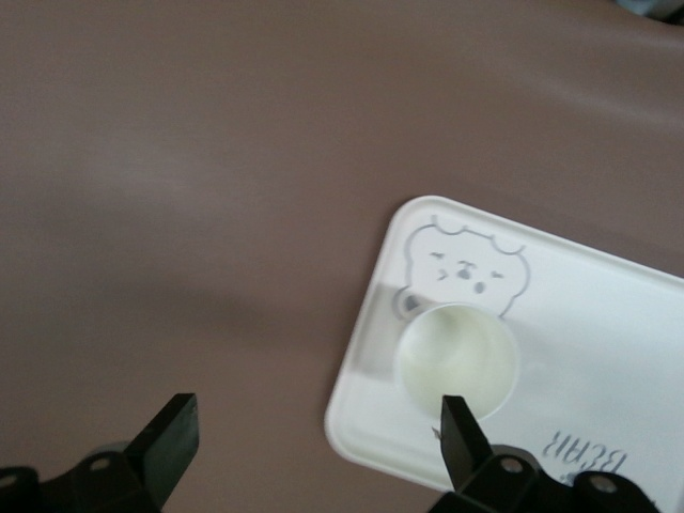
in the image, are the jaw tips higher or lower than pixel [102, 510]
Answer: higher
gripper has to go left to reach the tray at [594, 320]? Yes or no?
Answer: no
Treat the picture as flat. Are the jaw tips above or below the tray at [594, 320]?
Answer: below
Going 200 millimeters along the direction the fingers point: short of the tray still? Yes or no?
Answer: no
